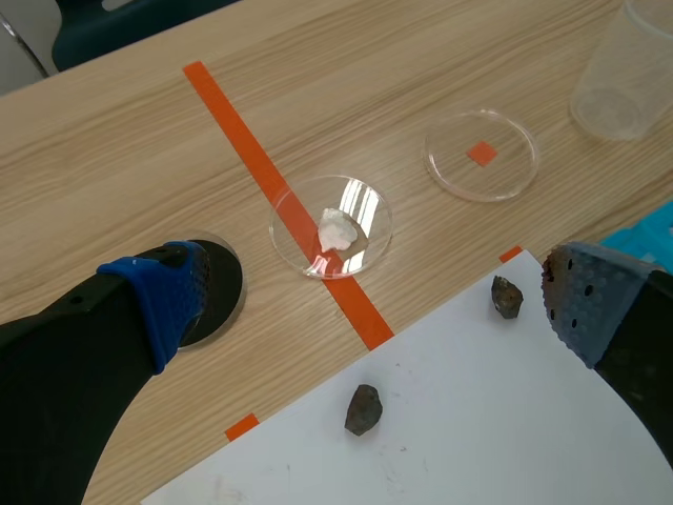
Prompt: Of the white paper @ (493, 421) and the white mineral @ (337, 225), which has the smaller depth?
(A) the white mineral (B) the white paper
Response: B

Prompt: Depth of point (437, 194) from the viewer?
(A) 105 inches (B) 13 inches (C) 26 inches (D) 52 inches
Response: B

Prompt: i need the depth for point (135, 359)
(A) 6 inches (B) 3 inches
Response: B

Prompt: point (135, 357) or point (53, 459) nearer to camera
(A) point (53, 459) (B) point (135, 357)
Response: A

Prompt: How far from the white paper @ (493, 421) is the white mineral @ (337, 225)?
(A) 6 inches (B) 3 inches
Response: A

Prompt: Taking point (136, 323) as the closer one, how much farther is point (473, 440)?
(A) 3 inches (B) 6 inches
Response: B

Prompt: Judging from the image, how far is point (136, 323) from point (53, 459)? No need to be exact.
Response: 1 inch

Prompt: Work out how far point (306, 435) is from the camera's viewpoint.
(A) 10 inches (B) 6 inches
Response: A

